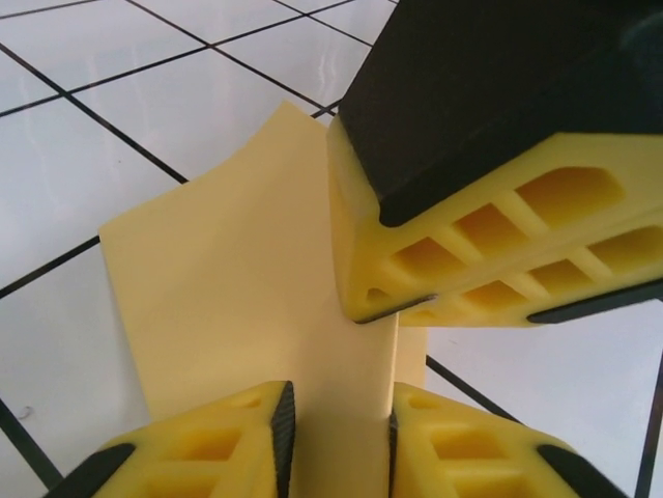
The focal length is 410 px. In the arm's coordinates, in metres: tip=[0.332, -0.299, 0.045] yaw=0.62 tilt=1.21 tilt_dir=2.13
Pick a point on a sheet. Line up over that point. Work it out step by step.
Sheet: at (228, 291)
Going straight down, the gripper lands at: (335, 400)
Offset right in the picture ≈ -0.034 m
Offset up in the picture ≈ 0.050 m
Picture right, in the arm's axes = (cos(yaw), sin(yaw)) = (cos(0.62), sin(0.62)) = (0.814, 0.581)
Picture up, in the arm's axes = (-sin(yaw), cos(yaw)) = (-0.581, 0.814)
Move = offset right × picture right + offset up × picture up = -0.034 × (0.814, 0.581) + 0.050 × (-0.581, 0.814) = (-0.057, 0.021) m
New position = tip + move = (0.332, -0.299) + (-0.057, 0.021) = (0.275, -0.278) m
Length of the move = √((-0.057)² + 0.021²) = 0.061 m
Lined up to begin with (within 0.02 m)? 0.061 ≥ 0.02, so no
